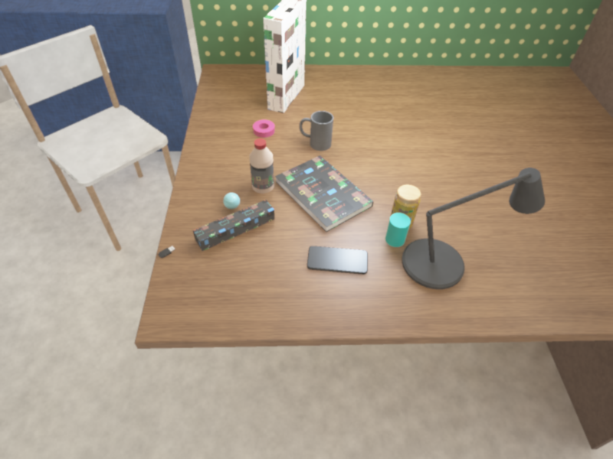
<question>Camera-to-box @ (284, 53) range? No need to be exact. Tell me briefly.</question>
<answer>Roughly 1.3 m.</answer>
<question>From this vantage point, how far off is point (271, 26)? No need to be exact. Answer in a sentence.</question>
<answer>I'd estimate 1.3 m.</answer>
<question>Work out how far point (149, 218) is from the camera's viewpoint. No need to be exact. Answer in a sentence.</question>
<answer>Its depth is about 2.3 m.</answer>
